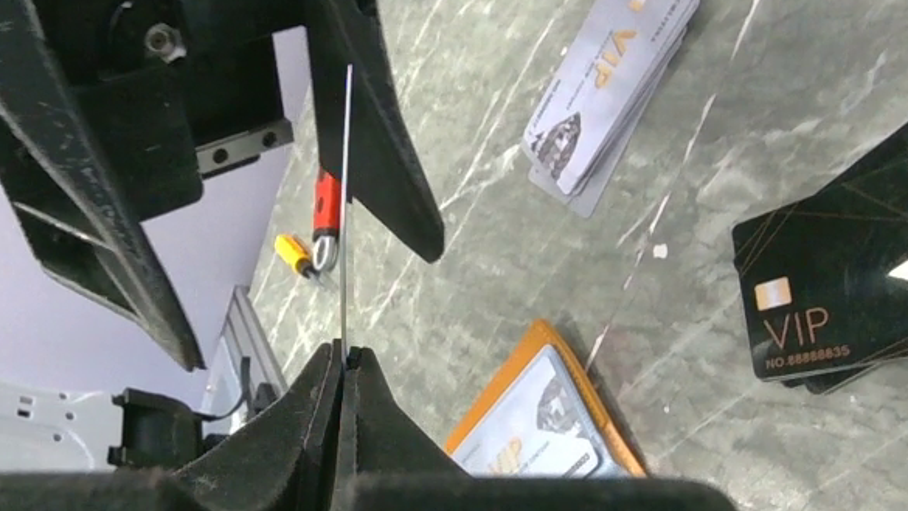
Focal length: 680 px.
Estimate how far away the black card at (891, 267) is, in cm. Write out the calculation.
Actual size: about 5.3 cm
Edge pixels: (874, 171), (907, 354)
Size in pixels = sqrt((907 - 874)^2 + (354 - 171)^2) = 186 px
Depth = focal length * actual size / size in pixels = 680 * 5.3 / 186 = 19.4 cm
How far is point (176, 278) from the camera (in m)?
0.782
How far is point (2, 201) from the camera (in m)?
0.673
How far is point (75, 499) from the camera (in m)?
0.032
